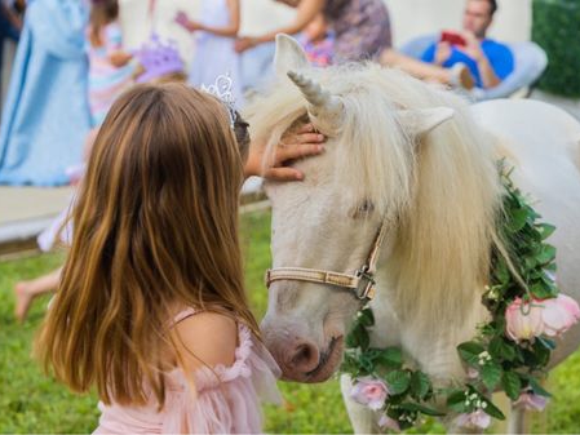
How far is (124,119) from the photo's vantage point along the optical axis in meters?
2.35

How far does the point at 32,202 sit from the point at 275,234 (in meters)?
6.79

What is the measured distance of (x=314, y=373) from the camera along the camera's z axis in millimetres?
2710

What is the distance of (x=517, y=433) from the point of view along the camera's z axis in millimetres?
4162

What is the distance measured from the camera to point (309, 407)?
17.3 feet

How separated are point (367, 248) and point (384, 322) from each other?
508mm

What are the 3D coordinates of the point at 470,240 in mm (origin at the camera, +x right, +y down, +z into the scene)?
(444, 57, 3024)

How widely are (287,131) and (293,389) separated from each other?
2.82m

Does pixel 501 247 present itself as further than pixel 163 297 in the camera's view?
Yes

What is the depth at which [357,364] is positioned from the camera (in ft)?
10.8

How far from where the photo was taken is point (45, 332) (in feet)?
8.10

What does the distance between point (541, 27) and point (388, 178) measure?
7.92 m

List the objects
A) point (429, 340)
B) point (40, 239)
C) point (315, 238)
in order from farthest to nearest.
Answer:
point (40, 239), point (429, 340), point (315, 238)

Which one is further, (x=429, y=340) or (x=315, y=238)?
(x=429, y=340)

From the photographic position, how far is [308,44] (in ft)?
26.6

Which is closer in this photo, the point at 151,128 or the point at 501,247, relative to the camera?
the point at 151,128

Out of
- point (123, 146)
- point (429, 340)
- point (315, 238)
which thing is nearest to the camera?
point (123, 146)

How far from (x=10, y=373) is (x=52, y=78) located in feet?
15.9

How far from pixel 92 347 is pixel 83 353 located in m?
0.03

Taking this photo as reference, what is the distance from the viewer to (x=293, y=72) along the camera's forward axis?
2.64 m

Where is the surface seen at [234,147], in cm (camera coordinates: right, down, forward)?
(-11, -14, 242)

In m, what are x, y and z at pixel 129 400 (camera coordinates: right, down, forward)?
(-0.31, 0.36, 2.40)

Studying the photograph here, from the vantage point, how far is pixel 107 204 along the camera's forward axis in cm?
235
